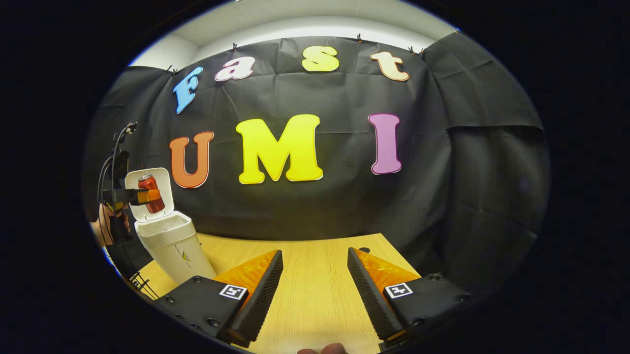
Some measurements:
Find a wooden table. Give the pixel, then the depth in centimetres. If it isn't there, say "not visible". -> (x=300, y=246), 70 centimetres
